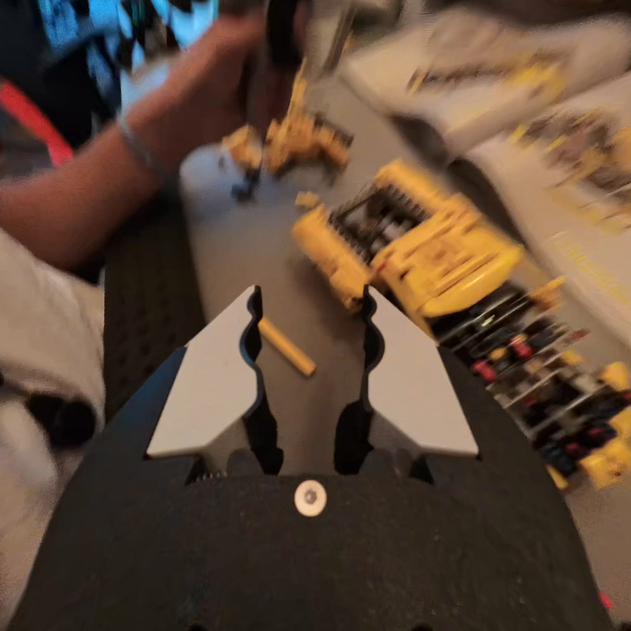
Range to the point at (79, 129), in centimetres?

80.0 cm.

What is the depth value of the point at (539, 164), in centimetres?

22.4 cm.

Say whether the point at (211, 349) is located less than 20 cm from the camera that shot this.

Yes.

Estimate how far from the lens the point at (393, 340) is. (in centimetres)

9.5 cm.

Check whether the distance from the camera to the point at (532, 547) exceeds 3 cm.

Yes.

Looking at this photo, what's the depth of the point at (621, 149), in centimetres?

22.2 cm.

